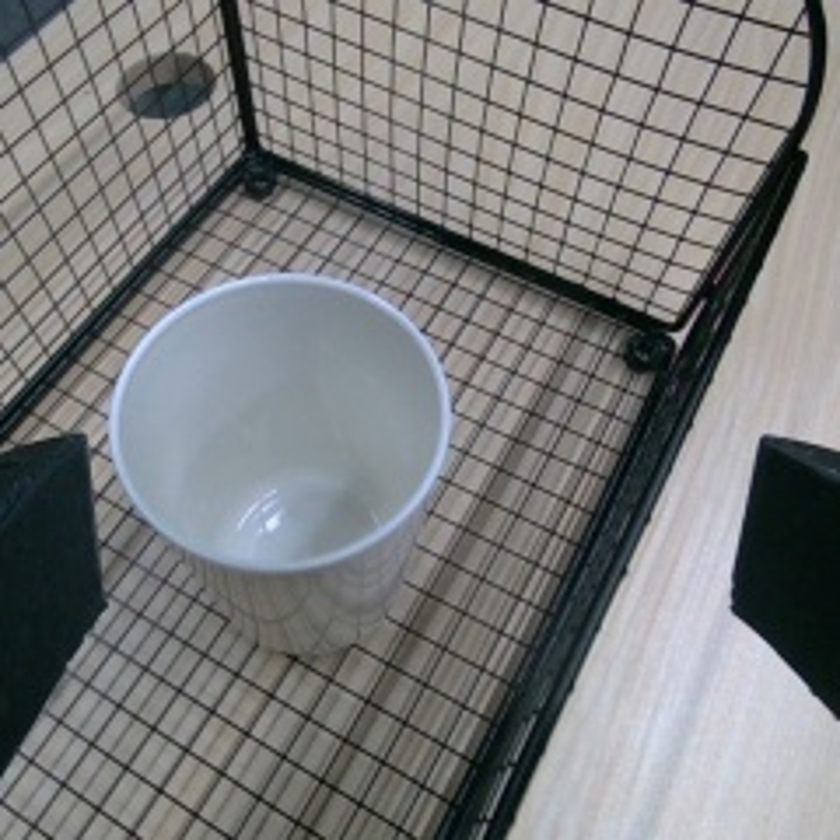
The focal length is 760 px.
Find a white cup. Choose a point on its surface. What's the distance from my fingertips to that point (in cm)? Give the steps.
Where the fingertips would meet: at (415, 470), depth ≈ 11.4 cm
White cup: at (281, 421), depth ≈ 23.2 cm
Forward = object depth − fingertip depth = 23.2 − 11.4 = 11.8 cm
Right of the fingertips ≈ -3.1 cm
Down from the fingertips ≈ -0.7 cm
Straight-line distance = √(forward² + right² + down²) = √(11.8² + (-3.1)² + (-0.7)²) = 12.2 cm
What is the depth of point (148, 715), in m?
0.232
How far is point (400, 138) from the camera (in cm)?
35.5
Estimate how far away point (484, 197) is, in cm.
33.5
